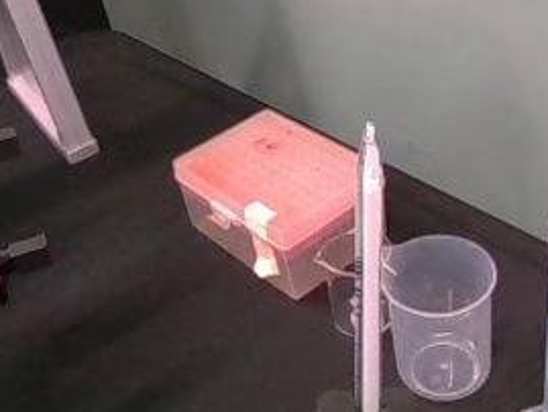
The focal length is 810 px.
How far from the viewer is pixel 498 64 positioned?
31.68 inches

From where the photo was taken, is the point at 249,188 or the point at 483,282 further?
the point at 249,188

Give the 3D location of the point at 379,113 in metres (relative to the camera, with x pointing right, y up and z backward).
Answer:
(0.136, 0.119, -1.015)

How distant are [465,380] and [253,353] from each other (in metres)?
0.120

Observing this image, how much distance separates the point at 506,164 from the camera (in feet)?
2.872

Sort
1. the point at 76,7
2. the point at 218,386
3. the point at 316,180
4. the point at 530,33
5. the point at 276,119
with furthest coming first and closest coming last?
the point at 76,7 > the point at 530,33 > the point at 276,119 > the point at 316,180 > the point at 218,386

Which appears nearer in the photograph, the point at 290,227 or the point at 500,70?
the point at 290,227

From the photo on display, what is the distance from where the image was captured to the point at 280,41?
43.94 inches

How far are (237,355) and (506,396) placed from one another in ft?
0.483

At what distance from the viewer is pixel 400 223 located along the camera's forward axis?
526mm

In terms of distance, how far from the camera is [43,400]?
462 mm

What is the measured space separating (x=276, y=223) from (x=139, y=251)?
0.125m

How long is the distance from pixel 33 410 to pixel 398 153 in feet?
2.200

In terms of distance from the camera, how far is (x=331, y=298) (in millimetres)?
467

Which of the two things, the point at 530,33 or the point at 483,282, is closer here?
the point at 483,282

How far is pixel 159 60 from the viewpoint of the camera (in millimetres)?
772

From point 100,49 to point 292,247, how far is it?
1.441ft

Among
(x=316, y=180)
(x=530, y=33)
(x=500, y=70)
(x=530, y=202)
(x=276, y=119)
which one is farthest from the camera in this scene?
(x=530, y=202)

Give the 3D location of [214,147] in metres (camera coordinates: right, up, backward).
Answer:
(-0.038, 0.039, -0.533)

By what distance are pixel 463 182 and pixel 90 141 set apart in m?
0.484

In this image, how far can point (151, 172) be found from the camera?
0.621 meters

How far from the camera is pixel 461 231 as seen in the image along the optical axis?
0.509 meters

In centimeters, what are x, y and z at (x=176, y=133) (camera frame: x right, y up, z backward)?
(-7.9, 6.0, -65.9)
